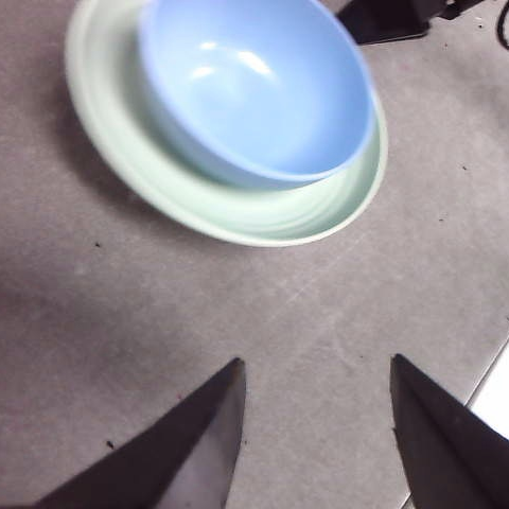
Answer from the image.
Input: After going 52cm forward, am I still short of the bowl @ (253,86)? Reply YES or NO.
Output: NO
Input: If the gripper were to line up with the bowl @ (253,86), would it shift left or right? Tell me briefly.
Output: That's left.
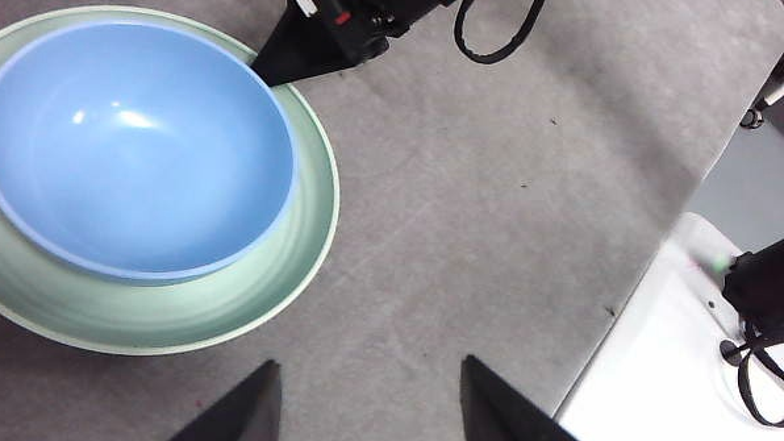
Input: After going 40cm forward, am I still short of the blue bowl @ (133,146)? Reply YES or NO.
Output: NO
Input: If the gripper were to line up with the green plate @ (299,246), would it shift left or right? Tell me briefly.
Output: That's left.
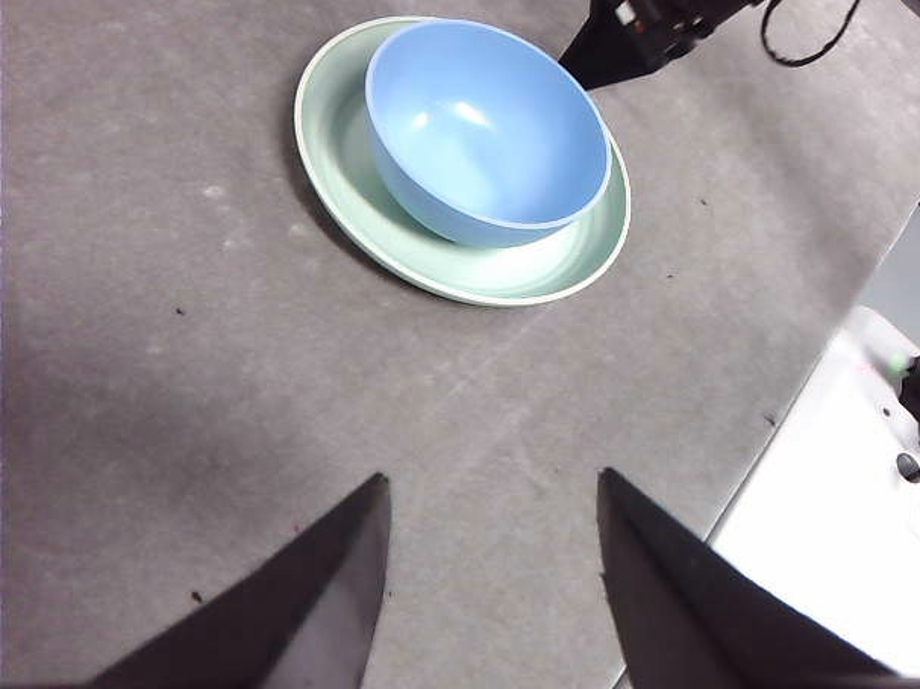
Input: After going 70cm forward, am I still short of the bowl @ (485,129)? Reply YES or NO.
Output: NO
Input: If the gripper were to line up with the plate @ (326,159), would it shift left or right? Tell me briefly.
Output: That's left.
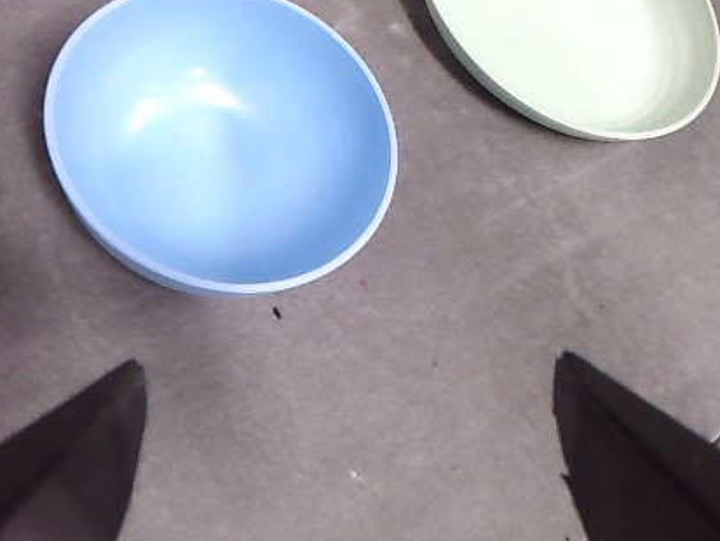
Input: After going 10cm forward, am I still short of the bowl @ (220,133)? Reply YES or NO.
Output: YES
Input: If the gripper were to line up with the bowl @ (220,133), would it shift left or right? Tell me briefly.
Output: That's left.
